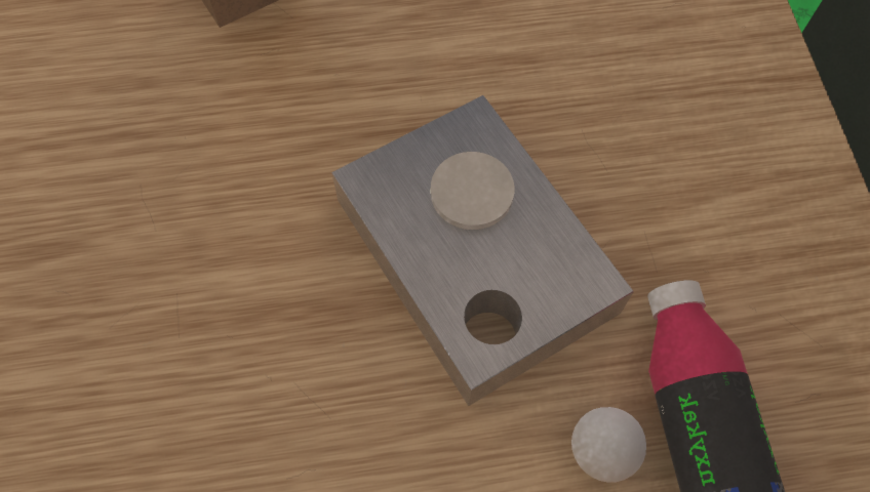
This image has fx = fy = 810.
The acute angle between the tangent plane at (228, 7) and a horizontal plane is 90°.
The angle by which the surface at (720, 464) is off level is 24°.
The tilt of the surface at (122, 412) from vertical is 90°.
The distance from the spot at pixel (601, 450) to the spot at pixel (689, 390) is 57 mm.
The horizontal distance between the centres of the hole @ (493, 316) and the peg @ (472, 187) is 80 mm.
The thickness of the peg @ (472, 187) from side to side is 50 mm.
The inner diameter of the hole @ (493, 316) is 33 mm.
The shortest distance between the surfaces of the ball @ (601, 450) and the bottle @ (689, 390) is 12 mm.
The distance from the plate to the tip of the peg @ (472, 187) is 6 mm.
